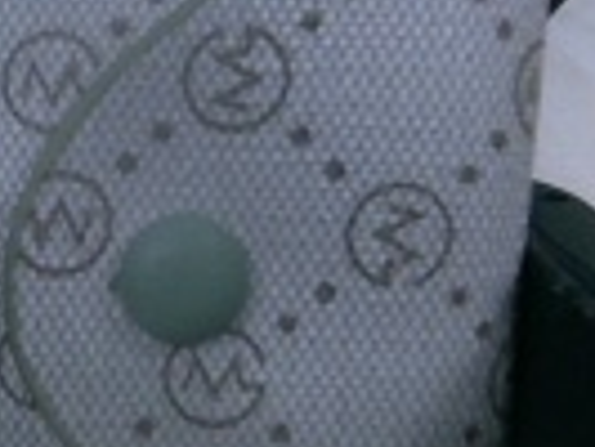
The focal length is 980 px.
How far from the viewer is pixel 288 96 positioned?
0.244 ft

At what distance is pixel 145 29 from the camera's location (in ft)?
0.236

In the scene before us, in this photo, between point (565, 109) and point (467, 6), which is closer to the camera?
point (467, 6)

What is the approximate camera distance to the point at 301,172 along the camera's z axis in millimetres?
76

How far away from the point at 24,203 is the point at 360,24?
0.029m

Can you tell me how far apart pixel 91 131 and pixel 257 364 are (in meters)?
0.022

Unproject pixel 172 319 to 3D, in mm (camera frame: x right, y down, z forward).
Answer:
(-10, 7, 75)

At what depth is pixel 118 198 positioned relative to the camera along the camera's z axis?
74 mm

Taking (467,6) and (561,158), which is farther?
(561,158)

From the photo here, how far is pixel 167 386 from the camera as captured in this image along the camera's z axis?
7.7 centimetres

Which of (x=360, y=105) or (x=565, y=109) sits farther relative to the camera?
(x=565, y=109)

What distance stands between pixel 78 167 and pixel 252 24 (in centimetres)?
1.7

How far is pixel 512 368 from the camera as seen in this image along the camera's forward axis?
0.289ft

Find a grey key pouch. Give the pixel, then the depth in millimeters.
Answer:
(212, 42), 73 millimeters

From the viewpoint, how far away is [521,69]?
0.079 m

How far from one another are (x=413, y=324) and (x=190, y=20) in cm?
2.9

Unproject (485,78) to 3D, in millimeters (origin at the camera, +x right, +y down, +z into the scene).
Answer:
(14, -11, 77)

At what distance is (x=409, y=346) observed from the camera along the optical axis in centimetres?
8.0
